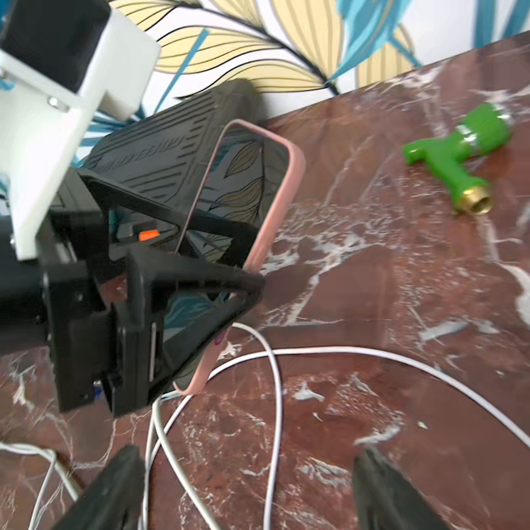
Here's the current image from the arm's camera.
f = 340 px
(1) Which way is the pink-cased phone at pixel (297, 160) from the gripper, left or right?
Solution: right
(2) How far does the hand have to reach forward to get level with the pink-cased phone at pixel (297, 160), in cm?
Solution: 11.5
